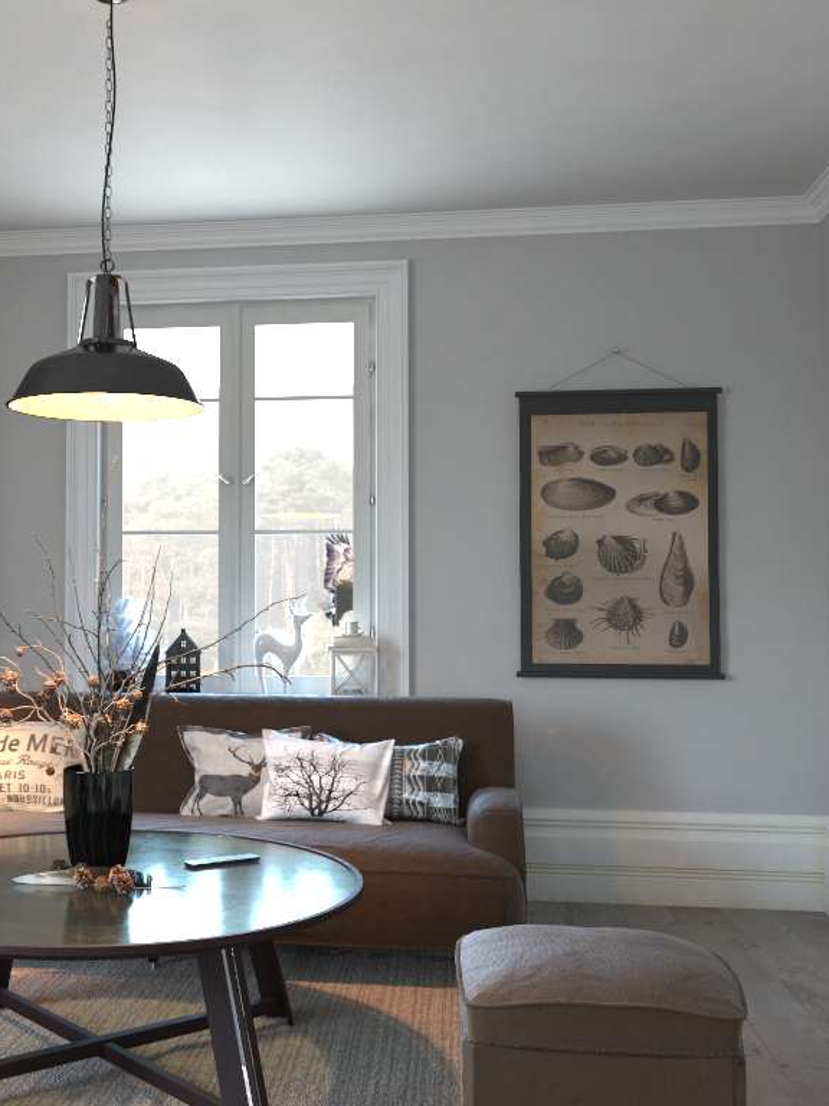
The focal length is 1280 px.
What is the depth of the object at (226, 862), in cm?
336.5
